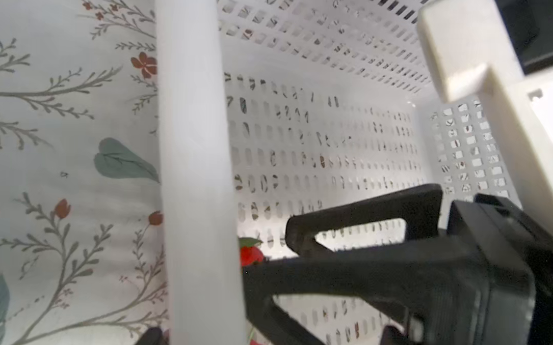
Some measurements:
Given the surface at <441, 26> and the surface at <328, 134>, the farther one from the lens is the surface at <328, 134>.
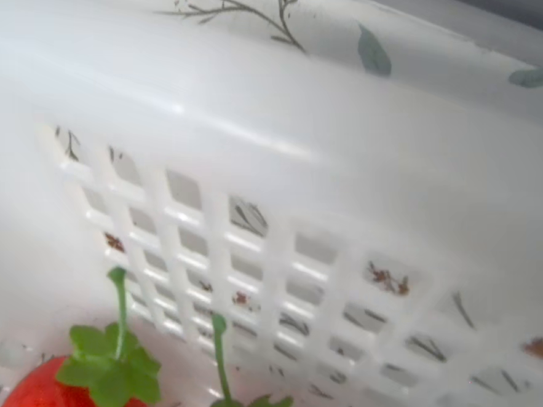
Given the surface at <45, 250> and the surface at <152, 98>, the farther one from the lens is the surface at <45, 250>.
